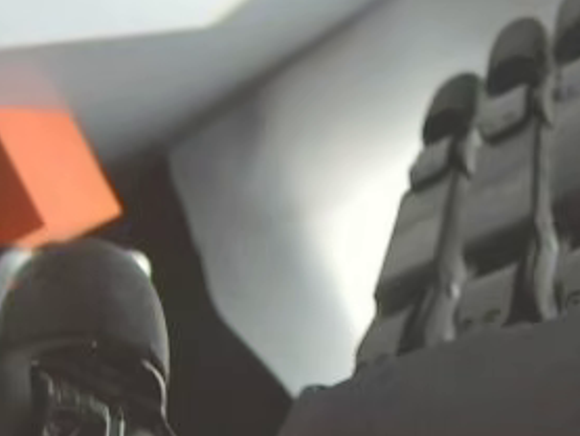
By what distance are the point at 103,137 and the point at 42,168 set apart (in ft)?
0.360

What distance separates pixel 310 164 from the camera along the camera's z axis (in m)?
0.510

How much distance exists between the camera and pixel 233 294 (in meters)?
0.606

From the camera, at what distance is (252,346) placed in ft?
2.017

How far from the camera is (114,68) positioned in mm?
340

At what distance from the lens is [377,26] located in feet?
1.446

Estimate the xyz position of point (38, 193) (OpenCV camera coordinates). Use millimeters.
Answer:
(-112, -11, 351)

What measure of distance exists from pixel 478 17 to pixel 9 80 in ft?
0.809

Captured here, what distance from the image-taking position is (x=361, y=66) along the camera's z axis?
18.03 inches

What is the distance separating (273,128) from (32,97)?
21.0 centimetres

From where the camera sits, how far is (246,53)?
416mm

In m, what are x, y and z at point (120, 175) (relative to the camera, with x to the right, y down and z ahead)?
(-0.135, -0.035, 0.613)

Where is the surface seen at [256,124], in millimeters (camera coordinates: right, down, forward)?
(-23, -70, 535)

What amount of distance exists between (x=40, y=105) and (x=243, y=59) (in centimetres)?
12.1

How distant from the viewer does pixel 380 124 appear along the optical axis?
46.1 cm

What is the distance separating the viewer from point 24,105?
347mm
